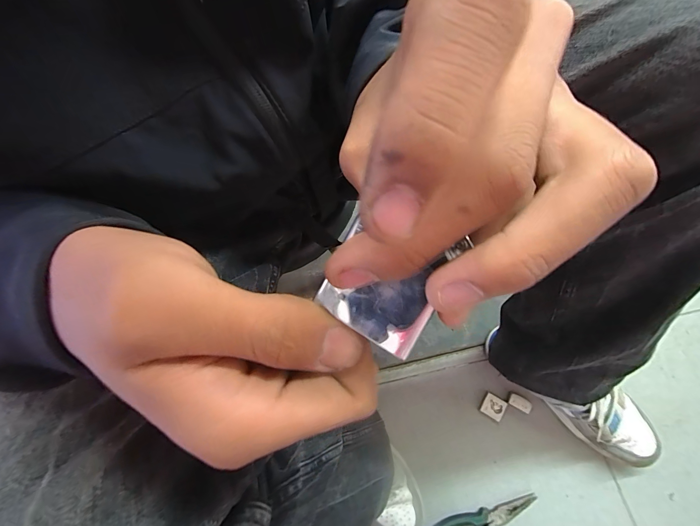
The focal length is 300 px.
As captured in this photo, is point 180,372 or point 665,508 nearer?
point 180,372

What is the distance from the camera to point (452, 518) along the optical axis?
0.503 metres

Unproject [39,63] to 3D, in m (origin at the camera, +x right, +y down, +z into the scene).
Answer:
(-0.143, -0.092, 0.140)

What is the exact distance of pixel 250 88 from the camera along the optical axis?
181 mm

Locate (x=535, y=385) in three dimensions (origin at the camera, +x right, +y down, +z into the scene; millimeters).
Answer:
(261, 172, 428)

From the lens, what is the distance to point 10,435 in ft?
0.359

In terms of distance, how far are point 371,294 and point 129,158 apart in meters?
0.156

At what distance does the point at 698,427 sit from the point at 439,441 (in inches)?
17.50

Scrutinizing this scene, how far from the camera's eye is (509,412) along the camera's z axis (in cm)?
54.5

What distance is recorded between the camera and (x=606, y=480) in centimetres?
51.4

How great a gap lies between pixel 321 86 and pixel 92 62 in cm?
11.8

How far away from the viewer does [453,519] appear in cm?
50.3

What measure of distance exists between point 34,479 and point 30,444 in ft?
0.045

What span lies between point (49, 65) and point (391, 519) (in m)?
0.616

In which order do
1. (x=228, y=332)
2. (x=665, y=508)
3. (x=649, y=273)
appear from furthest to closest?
(x=665, y=508)
(x=649, y=273)
(x=228, y=332)

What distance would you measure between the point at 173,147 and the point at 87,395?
0.425ft

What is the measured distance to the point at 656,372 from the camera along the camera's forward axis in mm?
568

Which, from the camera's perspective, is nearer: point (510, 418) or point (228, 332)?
point (228, 332)

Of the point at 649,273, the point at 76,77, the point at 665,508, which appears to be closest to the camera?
the point at 76,77

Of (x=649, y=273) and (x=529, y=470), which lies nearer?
(x=649, y=273)

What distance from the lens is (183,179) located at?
0.181 m

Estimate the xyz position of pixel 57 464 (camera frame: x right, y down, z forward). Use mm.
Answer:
(-99, 68, 103)

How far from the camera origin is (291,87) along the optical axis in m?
0.188
